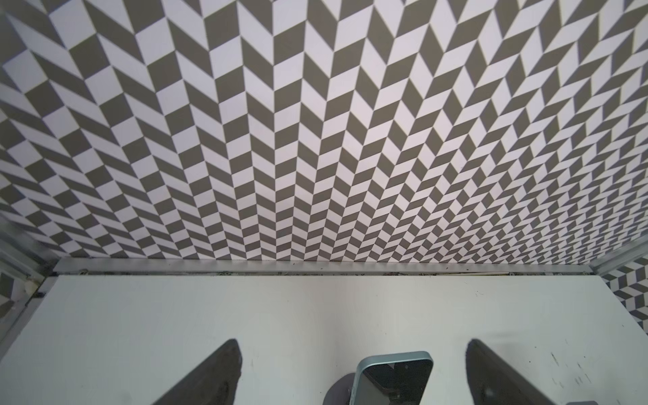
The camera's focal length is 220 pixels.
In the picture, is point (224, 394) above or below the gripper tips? Below
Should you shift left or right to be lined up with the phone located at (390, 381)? Right
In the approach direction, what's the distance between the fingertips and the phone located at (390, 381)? 5.6cm
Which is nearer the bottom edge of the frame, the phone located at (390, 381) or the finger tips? The phone located at (390, 381)
